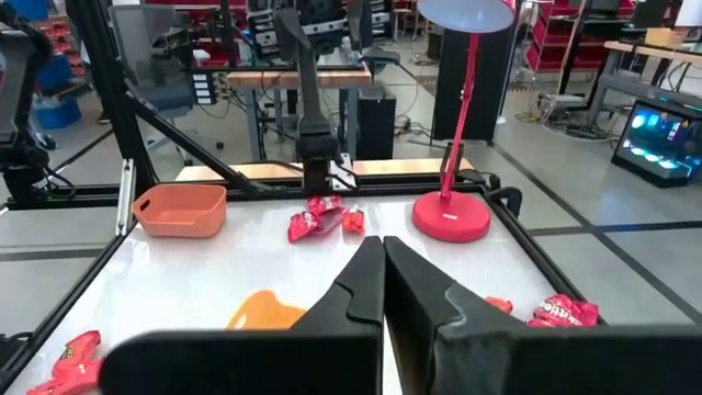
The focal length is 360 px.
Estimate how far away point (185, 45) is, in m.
1.938
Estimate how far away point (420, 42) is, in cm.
568.8
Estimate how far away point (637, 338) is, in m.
0.036
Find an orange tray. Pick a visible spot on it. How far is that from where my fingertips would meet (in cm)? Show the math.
Where the fingertips would meet: at (384, 258), depth ≈ 10.9 cm
Orange tray: at (179, 209), depth ≈ 70.7 cm
Ahead = object depth - fingertip depth = 70.7 - 10.9 = 59.8 cm
Right of the fingertips ≈ -34.9 cm
Down from the fingertips ≈ 0.5 cm
Straight-line distance = √(ahead² + right² + down²) = √(59.8² + (-34.9)² + 0.5²) = 69.2 cm
